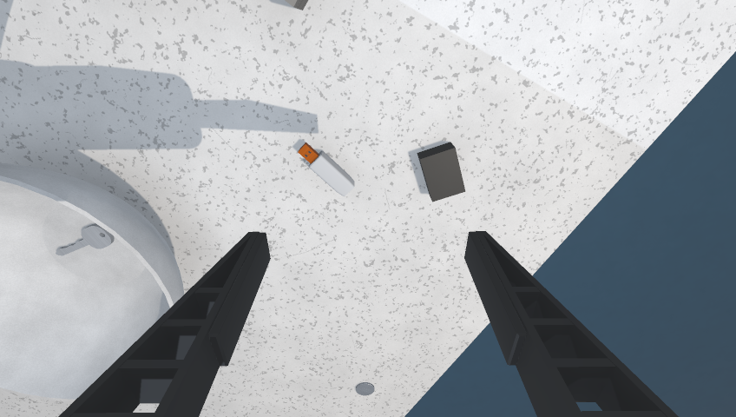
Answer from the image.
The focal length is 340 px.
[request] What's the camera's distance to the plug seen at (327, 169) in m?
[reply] 0.232
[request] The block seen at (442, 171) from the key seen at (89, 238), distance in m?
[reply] 0.272
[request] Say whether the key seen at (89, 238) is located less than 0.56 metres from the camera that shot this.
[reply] Yes.
